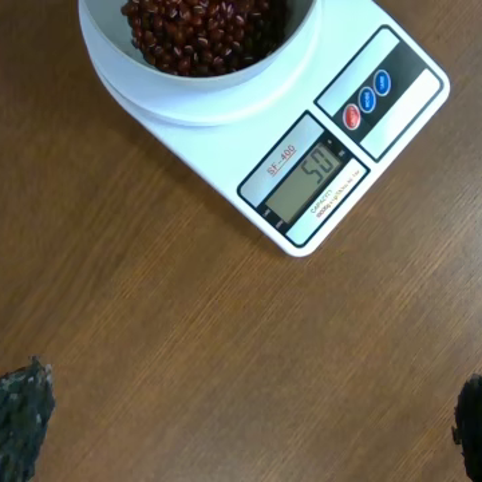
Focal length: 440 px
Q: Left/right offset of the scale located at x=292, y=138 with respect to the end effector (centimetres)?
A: 1.9 centimetres to the right.
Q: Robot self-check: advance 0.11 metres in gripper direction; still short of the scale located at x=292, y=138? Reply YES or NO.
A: YES.
